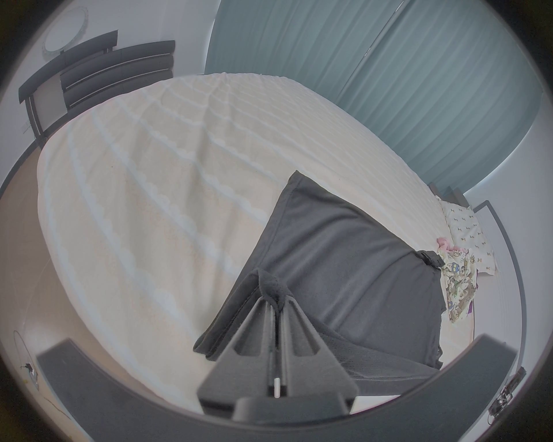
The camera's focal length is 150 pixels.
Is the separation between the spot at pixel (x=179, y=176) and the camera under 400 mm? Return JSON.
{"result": true}
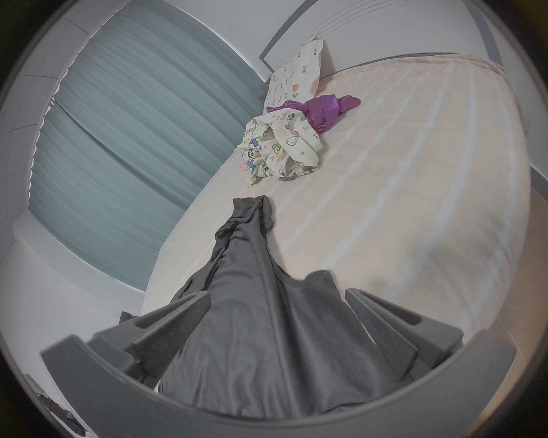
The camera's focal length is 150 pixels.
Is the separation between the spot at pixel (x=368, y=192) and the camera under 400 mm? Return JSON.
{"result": true}
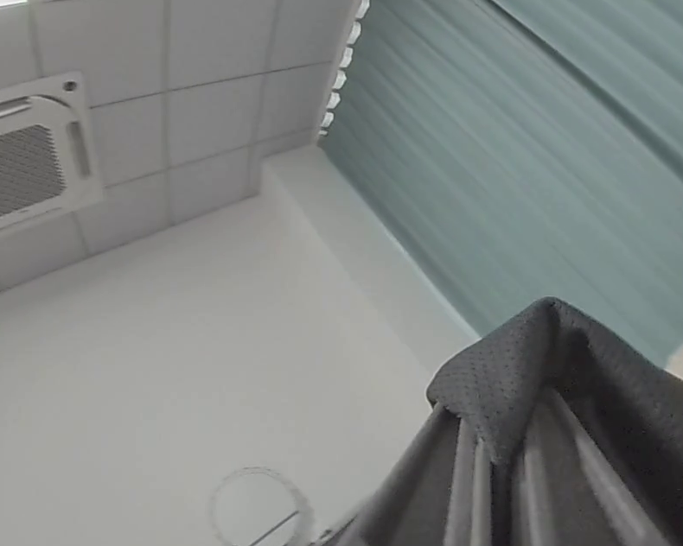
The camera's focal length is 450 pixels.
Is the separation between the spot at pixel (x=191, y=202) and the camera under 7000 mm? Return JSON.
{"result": true}
